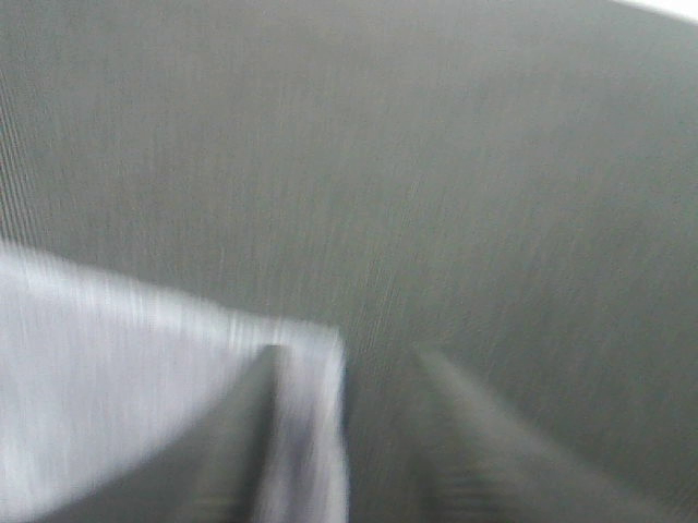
Operator: Find the distance between point (x=693, y=365) and the camera.
(a) 3.9 inches
(b) 8.0 inches
(c) 33.4 inches
(d) 16.3 inches
Robot: (b) 8.0 inches
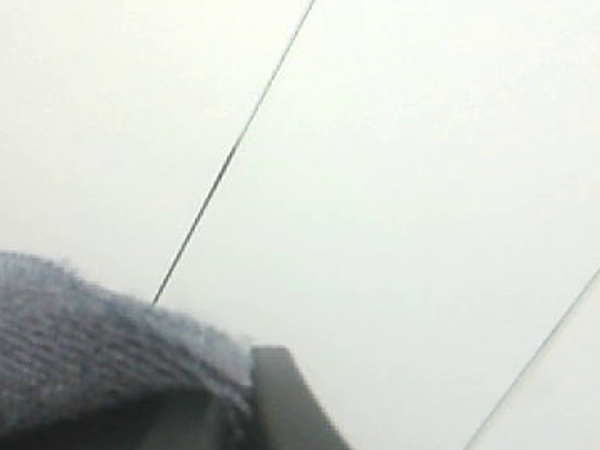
Operator: Find the distance between point (x=544, y=294) and the camera.
(a) 23.6 inches
(b) 37.6 inches
Robot: (b) 37.6 inches
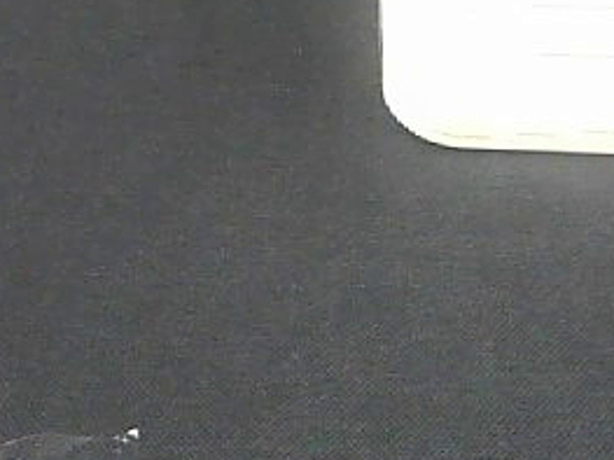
Operator: Find the distance between point (x=372, y=150) and the camera.
(a) 12.3 inches
(b) 18.8 inches
Robot: (b) 18.8 inches
